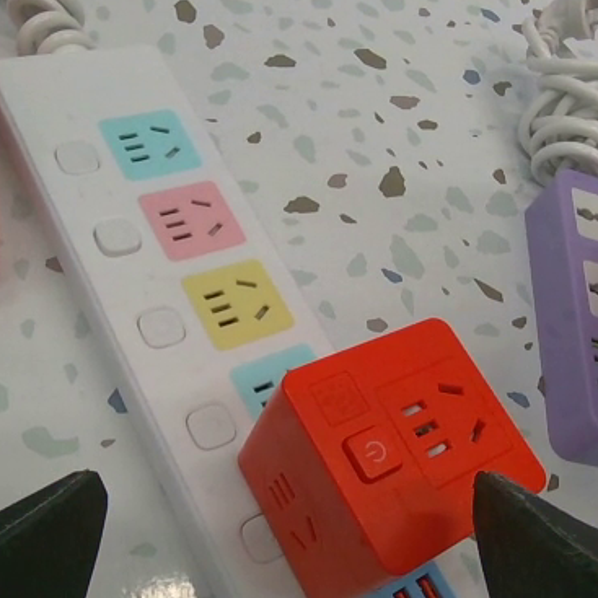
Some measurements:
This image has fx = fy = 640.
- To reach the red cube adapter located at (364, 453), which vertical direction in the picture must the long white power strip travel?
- down
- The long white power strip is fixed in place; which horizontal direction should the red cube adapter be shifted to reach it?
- left
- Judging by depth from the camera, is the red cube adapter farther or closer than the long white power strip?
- closer
